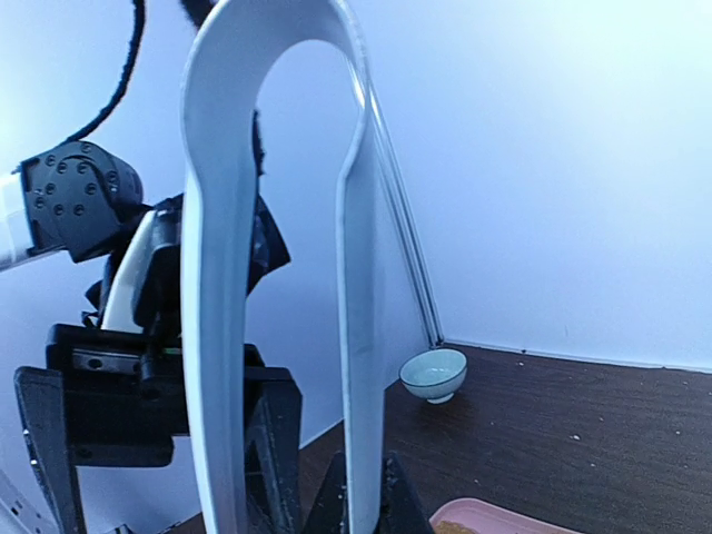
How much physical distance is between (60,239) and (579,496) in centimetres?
50.6

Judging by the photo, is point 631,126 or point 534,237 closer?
point 631,126

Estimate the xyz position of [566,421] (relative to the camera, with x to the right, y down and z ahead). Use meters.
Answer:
(0.279, 0.213, 0.431)

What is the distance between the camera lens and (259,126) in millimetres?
589

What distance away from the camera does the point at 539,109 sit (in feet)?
1.626

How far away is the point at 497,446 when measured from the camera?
0.439 metres

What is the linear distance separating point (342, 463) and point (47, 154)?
213mm

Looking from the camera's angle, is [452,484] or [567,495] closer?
[567,495]

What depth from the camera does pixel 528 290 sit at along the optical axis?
0.620 m

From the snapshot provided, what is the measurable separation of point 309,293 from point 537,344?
1.396 feet

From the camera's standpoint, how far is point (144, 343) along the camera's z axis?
142 millimetres

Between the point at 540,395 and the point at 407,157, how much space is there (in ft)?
1.637

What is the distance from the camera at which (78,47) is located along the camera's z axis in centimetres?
38.3

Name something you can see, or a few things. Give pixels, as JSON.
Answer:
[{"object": "small pale bowl", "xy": [434, 373]}]

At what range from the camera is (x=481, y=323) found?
727mm

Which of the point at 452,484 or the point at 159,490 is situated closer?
the point at 452,484

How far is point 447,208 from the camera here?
0.699 meters

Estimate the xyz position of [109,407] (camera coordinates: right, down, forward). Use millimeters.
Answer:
(-110, 63, 132)
